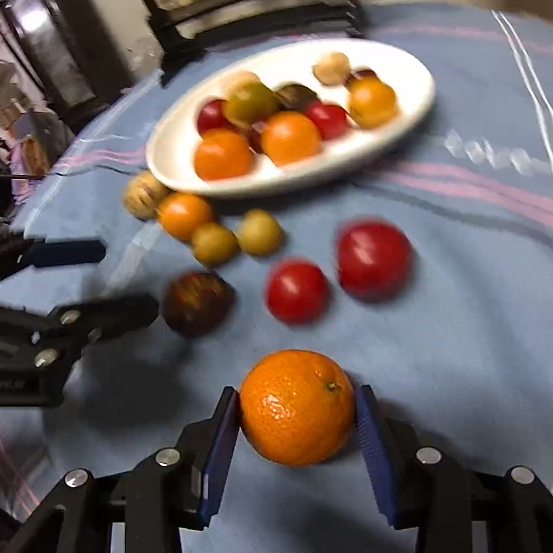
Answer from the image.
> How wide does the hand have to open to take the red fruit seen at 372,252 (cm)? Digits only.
3.5
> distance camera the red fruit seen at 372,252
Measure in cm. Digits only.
14.0
